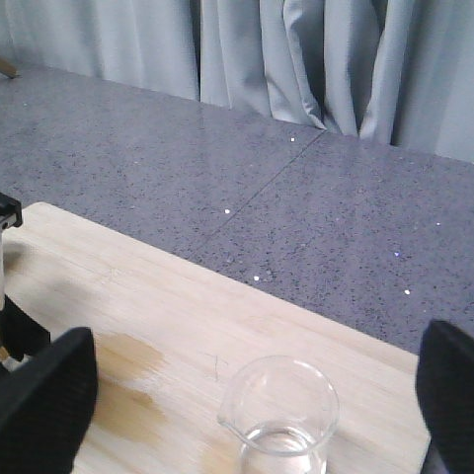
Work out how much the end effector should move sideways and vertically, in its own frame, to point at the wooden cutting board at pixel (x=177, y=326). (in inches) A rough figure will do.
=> Left 2 inches; down 4 inches.
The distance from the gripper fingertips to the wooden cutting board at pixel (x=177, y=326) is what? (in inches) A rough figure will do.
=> 9 inches.
